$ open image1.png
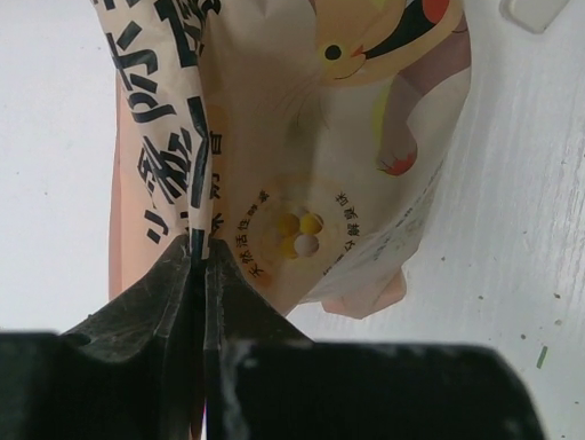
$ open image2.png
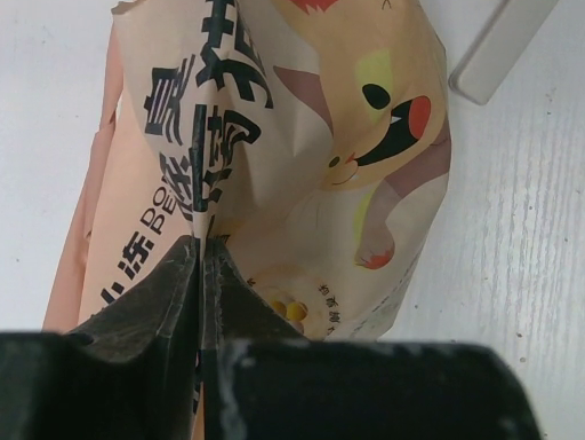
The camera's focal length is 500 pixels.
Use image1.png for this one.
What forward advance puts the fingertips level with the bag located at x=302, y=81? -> 0.032 m
